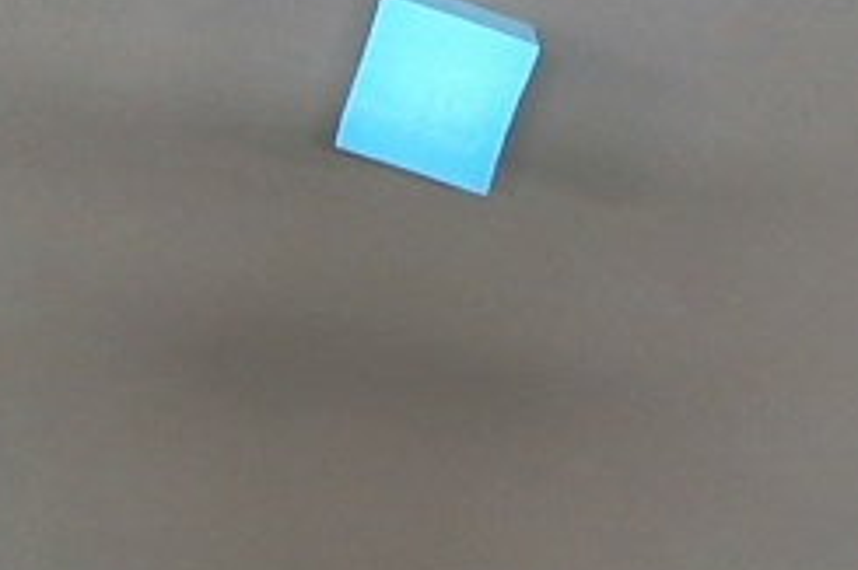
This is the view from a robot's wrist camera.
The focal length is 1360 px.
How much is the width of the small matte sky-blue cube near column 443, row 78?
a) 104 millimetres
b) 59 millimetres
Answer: b
